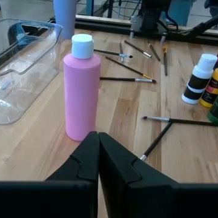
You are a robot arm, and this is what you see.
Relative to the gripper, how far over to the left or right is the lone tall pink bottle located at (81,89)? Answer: 0.4 inches left
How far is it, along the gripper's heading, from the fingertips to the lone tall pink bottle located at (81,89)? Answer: 6.2 inches
